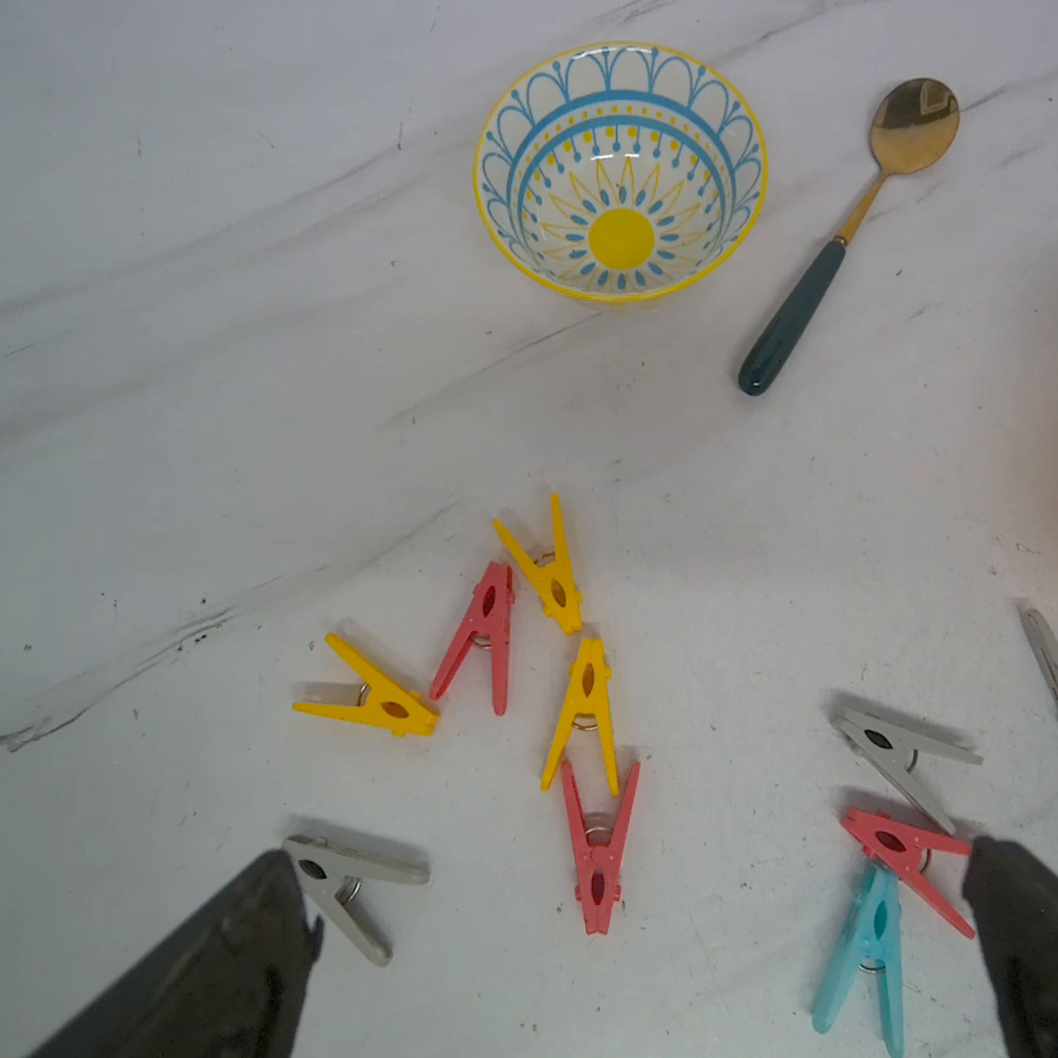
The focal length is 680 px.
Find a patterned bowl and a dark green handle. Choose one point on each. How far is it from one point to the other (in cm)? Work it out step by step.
Patterned bowl: at (618, 161), depth: about 32.1 cm
Dark green handle: at (772, 349), depth: about 30.0 cm
Offset in the image plane: about 11.1 cm
Depth offset = 32.1 - 30.0 = 2.1 cm
Distance = sqrt(offset in the image plane^2 + depth offset^2) = sqrt(11.1^2 + 2.1^2) = 11.3 cm
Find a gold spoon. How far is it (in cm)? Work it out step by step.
Position in the image: (913, 127)
Edges: (738, 378), (943, 85)
Apparent span = sqrt((943 - 738)^2 + (378 - 85)^2) = 358 px
Physical span: about 17.3 cm
Distance = focal length * physical span / apparent span = 680 * 17.3 / 358 = 32.9 cm
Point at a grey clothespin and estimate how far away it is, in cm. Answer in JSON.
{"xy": [329, 866], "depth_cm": 24.7}
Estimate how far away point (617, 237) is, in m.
0.32
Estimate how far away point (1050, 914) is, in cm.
6.9
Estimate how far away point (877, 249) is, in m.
0.33
